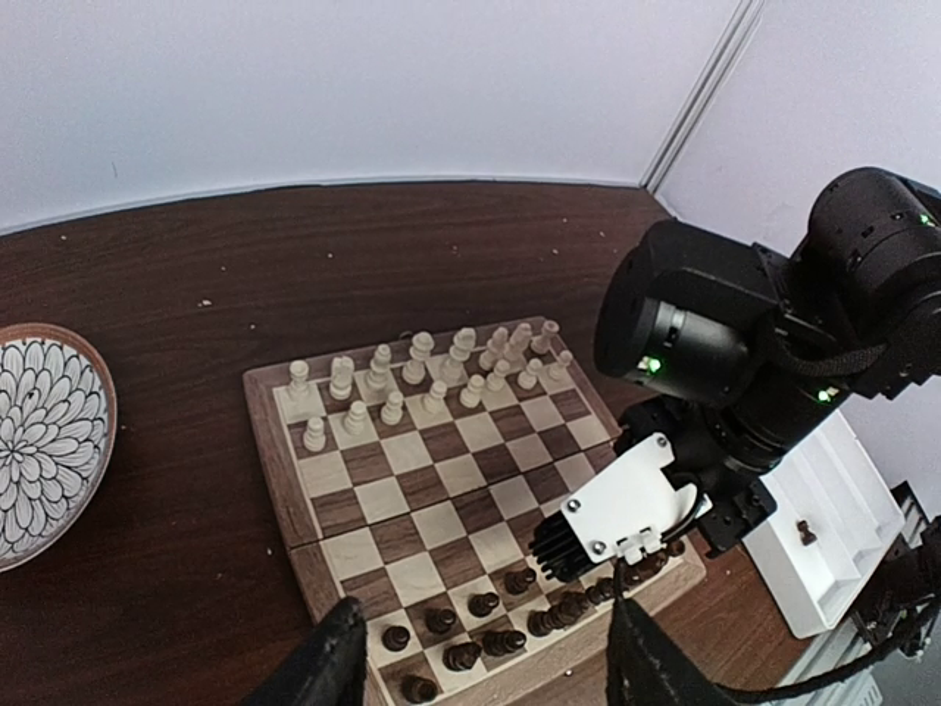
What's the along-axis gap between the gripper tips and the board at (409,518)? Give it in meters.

0.186 m or so.

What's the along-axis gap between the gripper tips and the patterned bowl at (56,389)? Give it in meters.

0.191 m or so.

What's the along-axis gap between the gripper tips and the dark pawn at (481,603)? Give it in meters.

0.138 m or so.

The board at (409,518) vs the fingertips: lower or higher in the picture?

The board at (409,518) is higher in the picture.

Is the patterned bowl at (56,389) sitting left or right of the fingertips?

I'm going with left.

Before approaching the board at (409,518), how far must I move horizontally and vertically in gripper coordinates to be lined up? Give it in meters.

The in-plane displacement from the gripper axis to the board at (409,518) amounts to 0.053 m left and 0.137 m down.

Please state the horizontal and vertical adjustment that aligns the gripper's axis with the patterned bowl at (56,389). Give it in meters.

Move 0.340 m left and 0.049 m down.

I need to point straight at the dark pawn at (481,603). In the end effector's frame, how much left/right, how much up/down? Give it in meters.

Move the gripper 0.004 m left and 0.167 m down.

